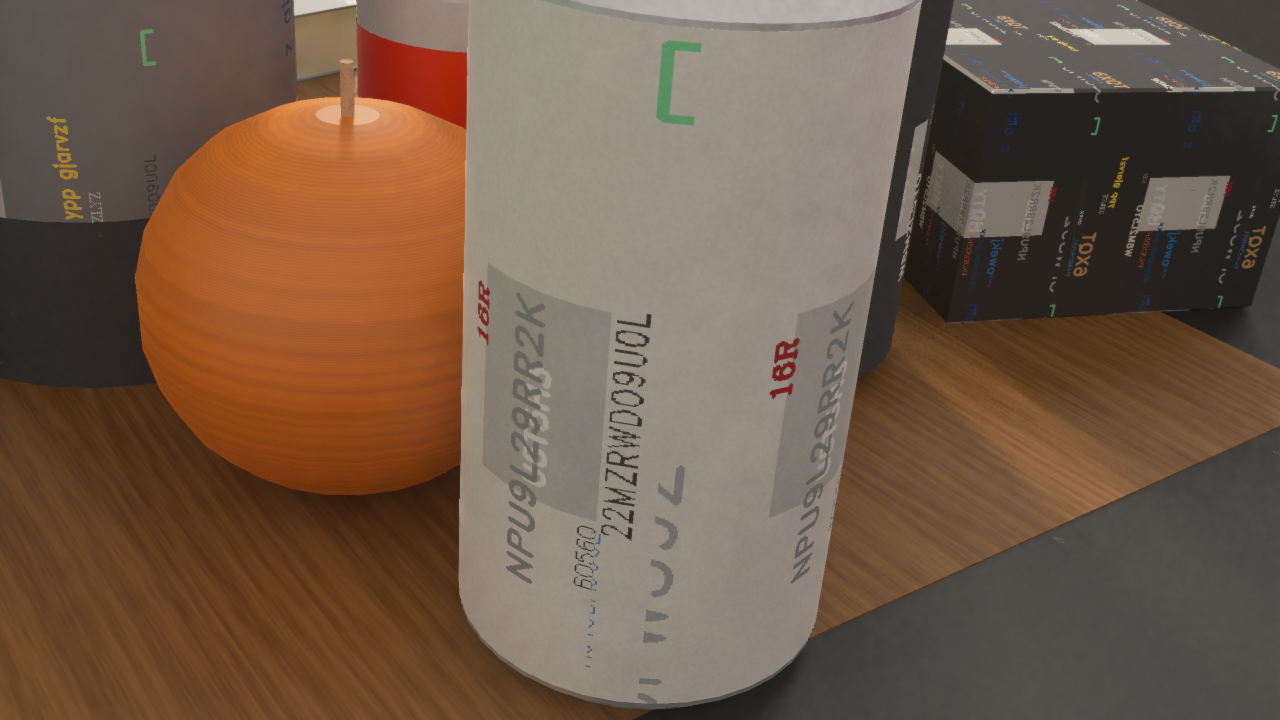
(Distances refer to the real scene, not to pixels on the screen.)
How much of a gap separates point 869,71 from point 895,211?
12.9 centimetres

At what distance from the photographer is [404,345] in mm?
246

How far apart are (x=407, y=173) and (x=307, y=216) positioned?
0.066 ft

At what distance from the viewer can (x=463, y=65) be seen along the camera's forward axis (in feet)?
1.077

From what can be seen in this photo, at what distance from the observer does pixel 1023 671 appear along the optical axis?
0.255 meters

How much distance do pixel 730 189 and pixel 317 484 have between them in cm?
11.3

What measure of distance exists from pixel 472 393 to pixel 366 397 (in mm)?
30

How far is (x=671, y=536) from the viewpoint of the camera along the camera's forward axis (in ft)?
0.708

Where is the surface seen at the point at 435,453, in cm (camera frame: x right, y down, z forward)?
(-3.8, 1.7, 26.4)

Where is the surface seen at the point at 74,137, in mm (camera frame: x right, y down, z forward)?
(-115, -45, 287)

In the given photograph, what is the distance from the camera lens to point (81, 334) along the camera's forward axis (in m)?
0.309

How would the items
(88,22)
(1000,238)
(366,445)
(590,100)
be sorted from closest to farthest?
(590,100)
(366,445)
(88,22)
(1000,238)

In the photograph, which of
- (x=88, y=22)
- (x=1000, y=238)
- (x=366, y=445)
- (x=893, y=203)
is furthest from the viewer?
(x=1000, y=238)

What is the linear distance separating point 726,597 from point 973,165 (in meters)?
0.173

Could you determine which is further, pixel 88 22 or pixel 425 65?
pixel 425 65

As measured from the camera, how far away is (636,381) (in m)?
0.203

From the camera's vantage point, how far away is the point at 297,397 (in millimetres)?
246

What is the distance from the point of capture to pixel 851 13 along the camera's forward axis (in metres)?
0.185

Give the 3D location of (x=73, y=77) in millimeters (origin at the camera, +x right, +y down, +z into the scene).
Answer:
(-113, -56, 282)

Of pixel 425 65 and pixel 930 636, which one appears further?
pixel 425 65

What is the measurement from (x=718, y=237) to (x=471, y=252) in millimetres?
44

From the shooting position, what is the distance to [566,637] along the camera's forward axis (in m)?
0.228

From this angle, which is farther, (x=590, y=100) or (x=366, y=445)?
(x=366, y=445)
